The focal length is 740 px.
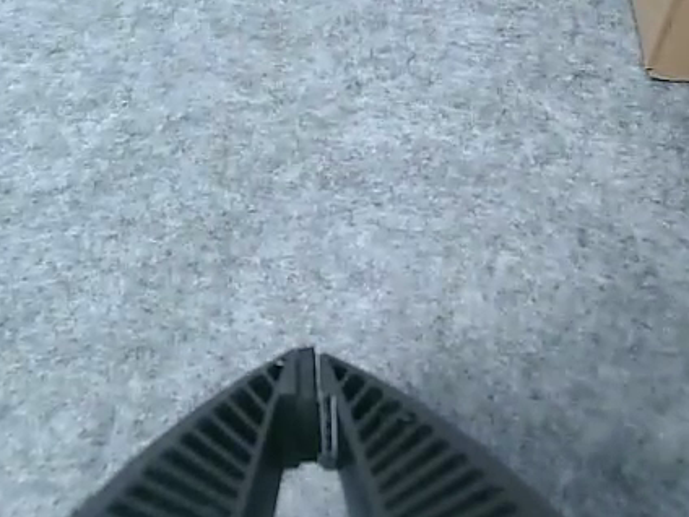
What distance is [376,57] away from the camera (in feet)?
0.531

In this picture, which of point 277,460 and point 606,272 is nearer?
point 277,460

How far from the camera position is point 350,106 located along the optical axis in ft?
0.516

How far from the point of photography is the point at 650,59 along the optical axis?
6.36 inches

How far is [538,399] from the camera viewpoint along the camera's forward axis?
0.142 m

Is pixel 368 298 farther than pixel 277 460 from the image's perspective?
Yes

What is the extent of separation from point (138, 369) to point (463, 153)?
7.8 centimetres

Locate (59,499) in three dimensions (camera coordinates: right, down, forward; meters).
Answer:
(-0.048, 0.041, 0.127)

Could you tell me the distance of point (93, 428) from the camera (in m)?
0.131

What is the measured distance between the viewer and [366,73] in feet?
0.527

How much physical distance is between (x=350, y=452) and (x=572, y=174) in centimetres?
8.5

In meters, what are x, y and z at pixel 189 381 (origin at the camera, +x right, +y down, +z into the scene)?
(-0.028, 0.022, 0.135)

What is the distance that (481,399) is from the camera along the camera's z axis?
140 mm

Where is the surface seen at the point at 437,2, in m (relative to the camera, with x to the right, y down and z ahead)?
(0.021, -0.058, 0.167)

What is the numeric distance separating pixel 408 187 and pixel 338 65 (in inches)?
1.28

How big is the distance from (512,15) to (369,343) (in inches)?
3.30

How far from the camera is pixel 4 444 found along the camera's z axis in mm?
130

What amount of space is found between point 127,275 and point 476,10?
97mm

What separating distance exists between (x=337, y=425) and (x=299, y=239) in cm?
4.7

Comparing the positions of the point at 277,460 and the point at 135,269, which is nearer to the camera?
the point at 277,460

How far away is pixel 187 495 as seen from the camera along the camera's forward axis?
0.094 meters
